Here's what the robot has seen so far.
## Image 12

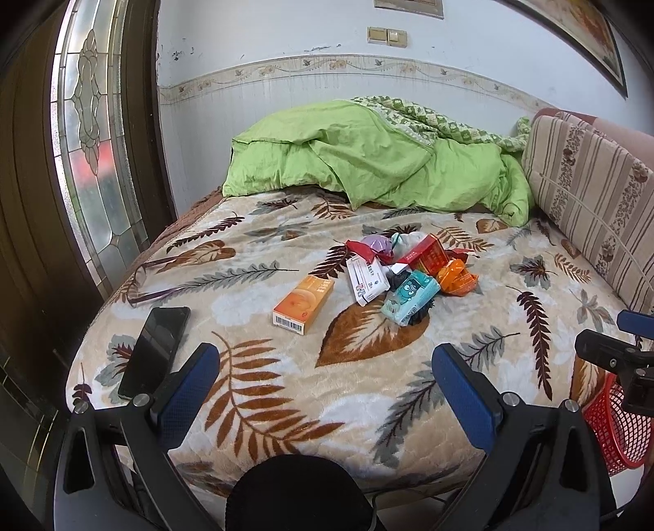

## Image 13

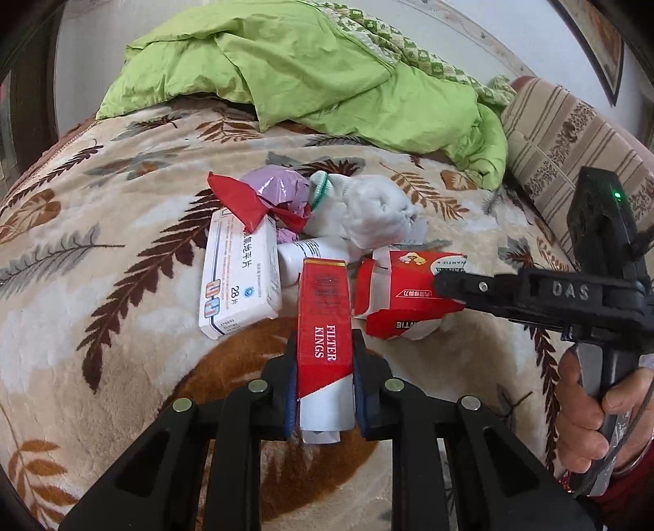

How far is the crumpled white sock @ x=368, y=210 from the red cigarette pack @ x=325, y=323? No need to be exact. About 0.08 m
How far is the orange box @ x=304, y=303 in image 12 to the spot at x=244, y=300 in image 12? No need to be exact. About 0.09 m
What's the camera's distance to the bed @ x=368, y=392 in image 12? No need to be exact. About 0.24 m
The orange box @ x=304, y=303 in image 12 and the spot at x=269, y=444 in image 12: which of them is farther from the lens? The orange box @ x=304, y=303 in image 12
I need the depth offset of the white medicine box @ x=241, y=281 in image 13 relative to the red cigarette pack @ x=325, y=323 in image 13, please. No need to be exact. About 0.03 m
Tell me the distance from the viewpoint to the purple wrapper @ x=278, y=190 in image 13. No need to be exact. About 0.17 m
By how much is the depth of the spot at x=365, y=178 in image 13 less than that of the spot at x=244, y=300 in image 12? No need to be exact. 0.18 m
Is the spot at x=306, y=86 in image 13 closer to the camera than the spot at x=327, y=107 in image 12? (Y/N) Y
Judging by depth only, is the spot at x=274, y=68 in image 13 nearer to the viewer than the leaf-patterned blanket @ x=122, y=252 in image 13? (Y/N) N
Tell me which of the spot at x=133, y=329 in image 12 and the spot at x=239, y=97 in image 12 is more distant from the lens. The spot at x=239, y=97 in image 12
